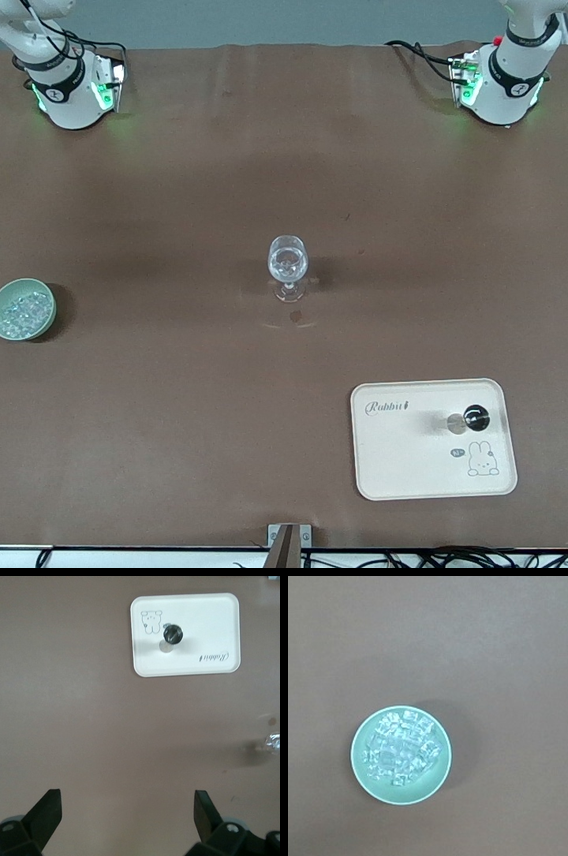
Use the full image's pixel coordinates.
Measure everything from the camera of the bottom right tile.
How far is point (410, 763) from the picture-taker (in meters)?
0.597

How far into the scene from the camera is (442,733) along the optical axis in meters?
0.577

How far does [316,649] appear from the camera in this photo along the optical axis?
0.606 m

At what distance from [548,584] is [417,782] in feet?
1.092

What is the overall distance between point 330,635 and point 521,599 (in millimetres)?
273

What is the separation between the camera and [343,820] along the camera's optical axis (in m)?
0.626

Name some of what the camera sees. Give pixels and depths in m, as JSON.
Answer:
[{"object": "bowl", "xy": [365, 774], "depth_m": 0.588}, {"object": "ice", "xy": [399, 750], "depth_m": 0.594}]

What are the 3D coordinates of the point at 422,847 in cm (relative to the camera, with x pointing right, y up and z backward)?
(-0.9, -20.0, -63.1)

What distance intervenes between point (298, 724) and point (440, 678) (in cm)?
21.6

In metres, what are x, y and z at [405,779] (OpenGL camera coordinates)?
(-0.033, -0.091, -0.599)

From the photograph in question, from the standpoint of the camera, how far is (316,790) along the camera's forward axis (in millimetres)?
622

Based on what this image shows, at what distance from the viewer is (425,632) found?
23.89 inches

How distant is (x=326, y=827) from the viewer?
627mm

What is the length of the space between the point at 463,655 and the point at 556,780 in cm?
22.9

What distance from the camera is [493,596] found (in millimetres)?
605
